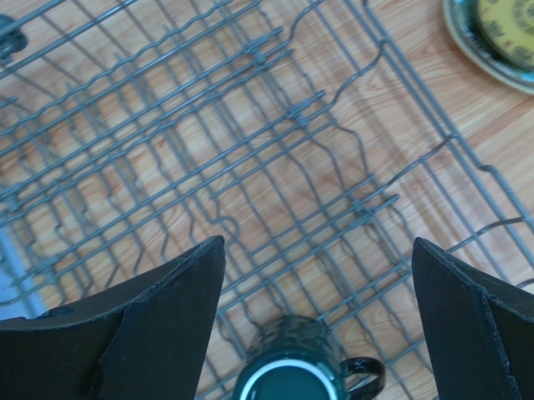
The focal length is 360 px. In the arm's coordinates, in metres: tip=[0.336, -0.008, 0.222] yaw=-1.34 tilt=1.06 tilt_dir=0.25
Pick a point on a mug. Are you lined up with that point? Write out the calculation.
Mug: at (298, 370)
Spot straight below the gripper: (326, 262)
Offset right in the image ≈ -0.017 m
Offset up in the image ≈ -0.078 m
Image right, in the arm's axes = (cos(yaw), sin(yaw)) = (cos(-1.34), sin(-1.34)) = (0.229, -0.973)
Image up, in the arm's axes = (-sin(yaw), cos(yaw)) = (0.973, 0.229)
Move = offset right × image right + offset up × image up = -0.017 × (0.229, -0.973) + (-0.078) × (0.973, 0.229) = (-0.080, -0.001) m
Goal = tip + move = (0.336, -0.008) + (-0.080, -0.001) = (0.256, -0.009) m
Length of the move = √((-0.080)² + (-0.001)²) = 0.080 m
Lined up (within 0.02 m)? 0.080 ≥ 0.02, so no
